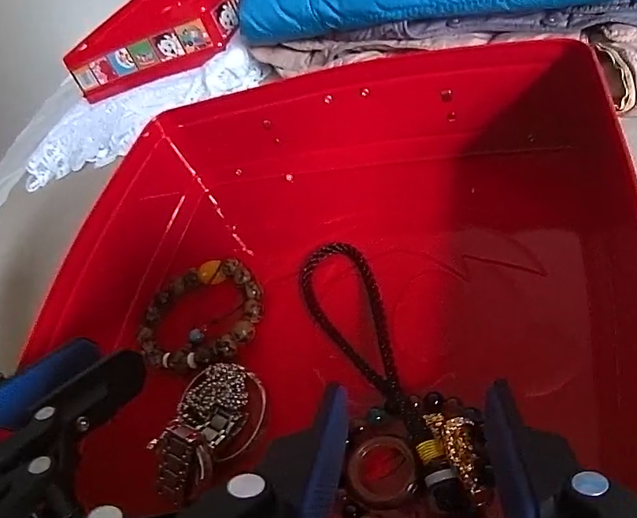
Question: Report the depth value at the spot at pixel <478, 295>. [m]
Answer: 0.198 meters

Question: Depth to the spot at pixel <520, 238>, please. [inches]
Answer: 8.1 inches

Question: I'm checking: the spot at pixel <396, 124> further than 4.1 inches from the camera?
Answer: Yes

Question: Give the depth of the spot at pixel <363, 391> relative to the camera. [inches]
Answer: 7.6 inches

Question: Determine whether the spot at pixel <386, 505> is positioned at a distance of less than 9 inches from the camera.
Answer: Yes

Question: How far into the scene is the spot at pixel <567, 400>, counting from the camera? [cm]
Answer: 15.4 centimeters

